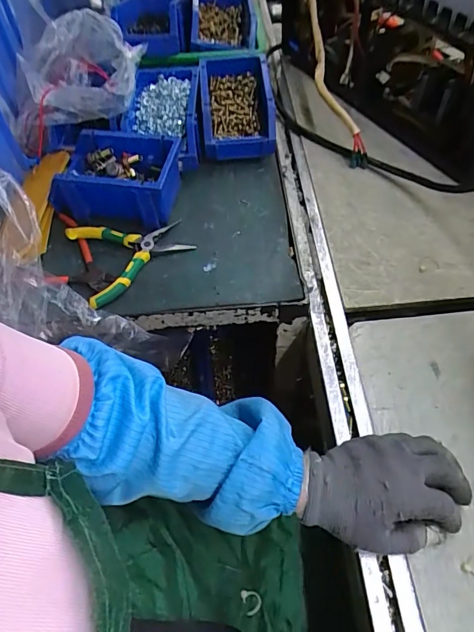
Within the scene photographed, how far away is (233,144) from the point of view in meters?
0.615

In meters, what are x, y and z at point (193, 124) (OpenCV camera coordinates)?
(-0.058, -0.257, 0.582)

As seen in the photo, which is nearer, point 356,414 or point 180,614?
point 180,614

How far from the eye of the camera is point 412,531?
1.202 feet

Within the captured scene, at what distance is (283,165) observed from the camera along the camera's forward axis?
65.6 centimetres

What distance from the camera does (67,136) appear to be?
0.610m

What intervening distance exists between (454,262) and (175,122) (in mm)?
409

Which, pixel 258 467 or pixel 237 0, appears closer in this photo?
pixel 258 467

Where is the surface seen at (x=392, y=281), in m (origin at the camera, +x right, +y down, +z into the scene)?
(0.188, -0.042, 0.529)

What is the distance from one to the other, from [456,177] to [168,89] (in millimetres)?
431

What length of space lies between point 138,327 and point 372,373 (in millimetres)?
267

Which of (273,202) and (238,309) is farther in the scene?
(273,202)

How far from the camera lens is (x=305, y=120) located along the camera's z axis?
0.706 m

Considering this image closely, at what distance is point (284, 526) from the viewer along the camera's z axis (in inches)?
19.77

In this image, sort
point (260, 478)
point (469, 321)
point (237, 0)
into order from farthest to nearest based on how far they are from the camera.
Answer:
1. point (237, 0)
2. point (469, 321)
3. point (260, 478)

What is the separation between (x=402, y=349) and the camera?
19.15 inches

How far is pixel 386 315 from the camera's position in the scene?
1.675 ft

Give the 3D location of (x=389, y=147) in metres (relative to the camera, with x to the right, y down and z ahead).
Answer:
(0.241, -0.266, 0.689)

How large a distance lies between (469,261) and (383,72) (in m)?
0.375

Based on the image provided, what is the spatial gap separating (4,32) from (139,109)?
228 millimetres

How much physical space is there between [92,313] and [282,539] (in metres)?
0.334

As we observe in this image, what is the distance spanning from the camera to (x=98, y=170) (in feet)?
1.872

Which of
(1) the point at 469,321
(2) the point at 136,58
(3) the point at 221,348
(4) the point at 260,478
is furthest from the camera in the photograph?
(3) the point at 221,348
